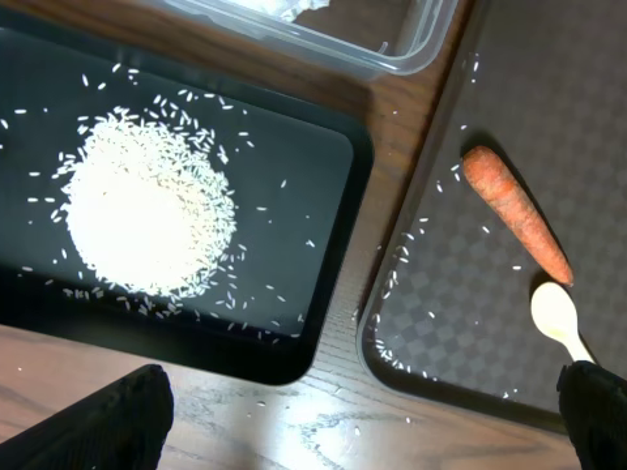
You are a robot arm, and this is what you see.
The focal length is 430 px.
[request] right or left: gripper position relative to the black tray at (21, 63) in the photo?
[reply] Right
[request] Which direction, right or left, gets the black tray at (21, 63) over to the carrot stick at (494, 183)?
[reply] Right
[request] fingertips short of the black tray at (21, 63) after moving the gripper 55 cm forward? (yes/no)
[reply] No
